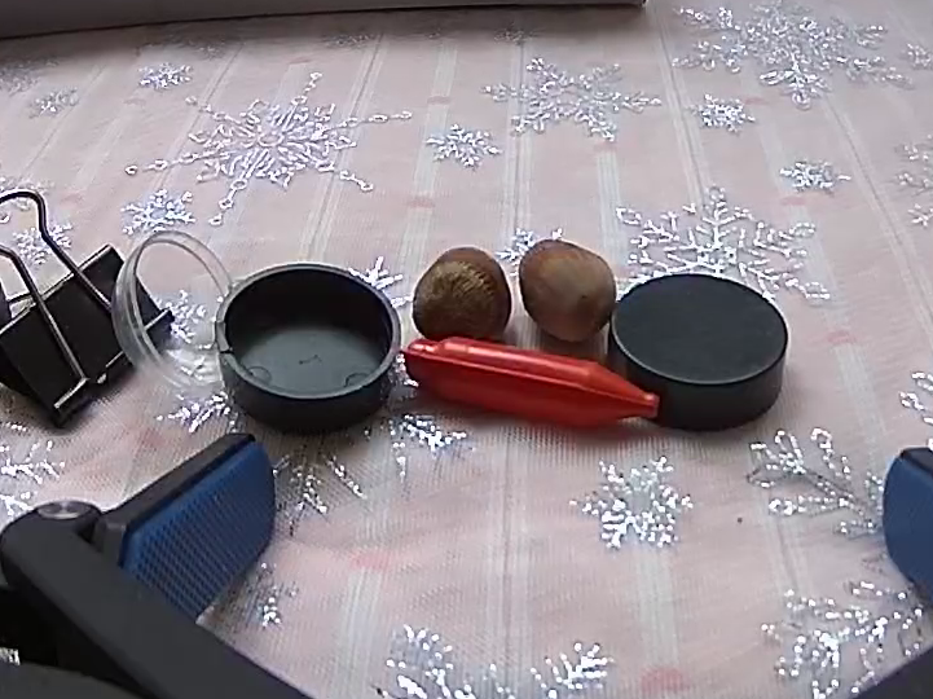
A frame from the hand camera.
> Measured horizontally, which is nearer the left border of the photo: the binder clip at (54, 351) or the black lid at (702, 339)?
The binder clip
> Turning the picture a quarter turn counterclockwise, is the binder clip then below or above the black lid?
Below
